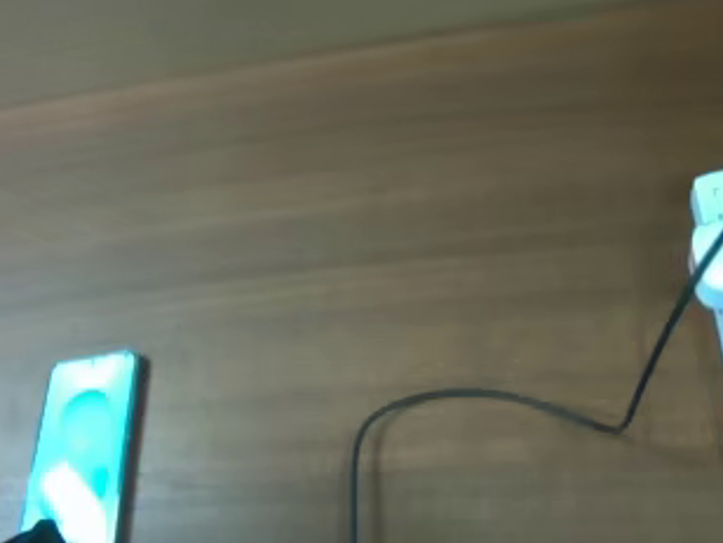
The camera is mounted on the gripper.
<question>Any idea how far pixel 139,5 is from pixel 642,365?
A. 50.1 cm
B. 105.7 cm</question>
<answer>A.</answer>
<question>Tell me the distance between the camera and pixel 714,325.
A. 32.5 cm
B. 46.3 cm</question>
<answer>B.</answer>
<question>Need the closer of pixel 266,471 and pixel 139,5 to the camera.
A. pixel 266,471
B. pixel 139,5</question>
<answer>A.</answer>
<question>How far off is pixel 623,287 from whoever took this picture?
A. 49.4 cm
B. 88.6 cm</question>
<answer>A.</answer>
<question>Under 19 cm from the camera, pixel 642,365?
A. No
B. Yes</question>
<answer>A.</answer>
